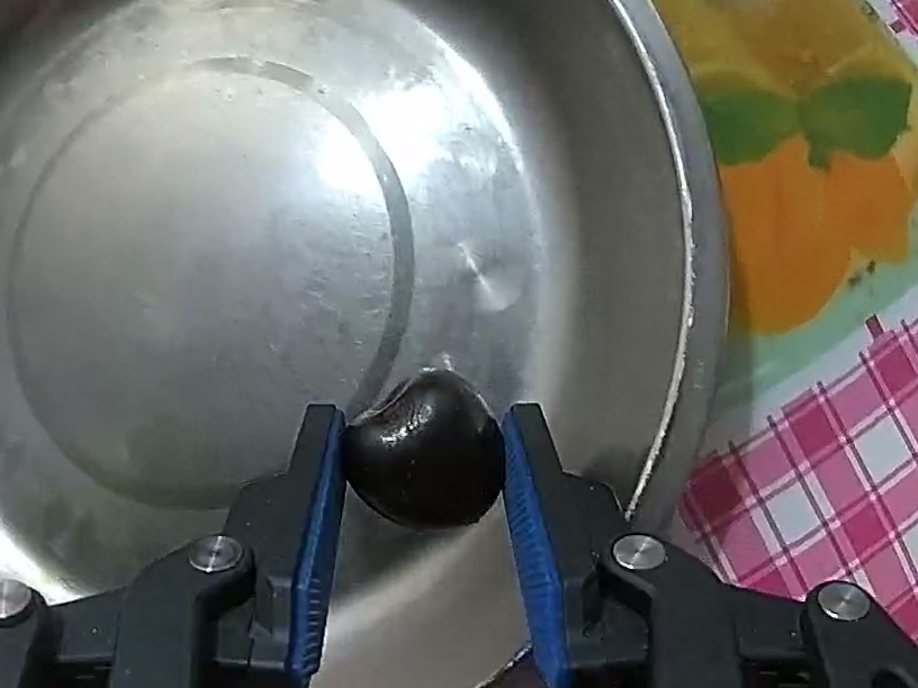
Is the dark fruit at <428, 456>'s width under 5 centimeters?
yes
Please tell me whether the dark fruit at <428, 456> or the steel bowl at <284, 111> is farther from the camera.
It would be the steel bowl.
